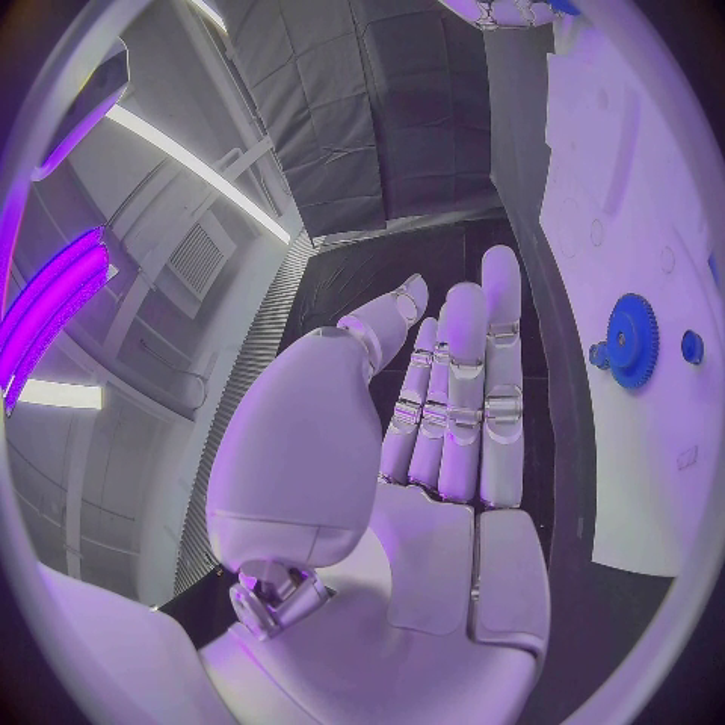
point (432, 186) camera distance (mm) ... 948
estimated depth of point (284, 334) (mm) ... 1168
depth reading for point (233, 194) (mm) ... 1081
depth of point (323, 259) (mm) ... 1344
